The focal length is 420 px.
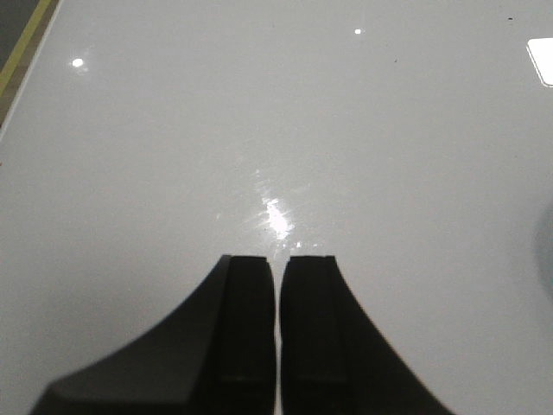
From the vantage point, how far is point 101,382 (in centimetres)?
6.3

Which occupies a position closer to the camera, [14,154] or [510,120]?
[510,120]

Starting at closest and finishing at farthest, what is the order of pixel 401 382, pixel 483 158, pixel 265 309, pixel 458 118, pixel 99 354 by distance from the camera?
pixel 401 382 < pixel 265 309 < pixel 99 354 < pixel 483 158 < pixel 458 118

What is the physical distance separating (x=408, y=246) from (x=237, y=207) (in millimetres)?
167

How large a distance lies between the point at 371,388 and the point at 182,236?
358 millimetres

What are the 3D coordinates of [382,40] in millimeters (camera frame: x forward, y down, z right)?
(546, -190, 135)

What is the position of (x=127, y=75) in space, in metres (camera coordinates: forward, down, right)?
(0.549, -0.145, -0.193)

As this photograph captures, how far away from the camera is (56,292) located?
38.9 centimetres

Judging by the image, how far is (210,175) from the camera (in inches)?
17.66

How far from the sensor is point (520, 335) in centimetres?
33.7

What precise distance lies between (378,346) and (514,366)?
1.026 feet

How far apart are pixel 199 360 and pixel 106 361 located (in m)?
0.015

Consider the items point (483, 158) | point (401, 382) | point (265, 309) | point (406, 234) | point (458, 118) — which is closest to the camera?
point (401, 382)

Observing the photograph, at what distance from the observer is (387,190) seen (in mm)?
420

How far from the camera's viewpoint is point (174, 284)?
38.4cm

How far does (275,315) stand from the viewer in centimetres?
9.2

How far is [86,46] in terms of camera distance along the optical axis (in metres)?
0.590

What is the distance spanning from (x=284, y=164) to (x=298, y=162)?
1.5cm

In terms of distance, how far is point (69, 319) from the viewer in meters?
0.374

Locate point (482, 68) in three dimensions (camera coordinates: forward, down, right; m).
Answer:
(0.502, -0.140, 0.241)

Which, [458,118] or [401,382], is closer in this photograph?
[401,382]

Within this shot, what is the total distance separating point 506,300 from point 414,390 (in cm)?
33.6

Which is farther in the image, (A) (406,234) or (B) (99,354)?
(A) (406,234)
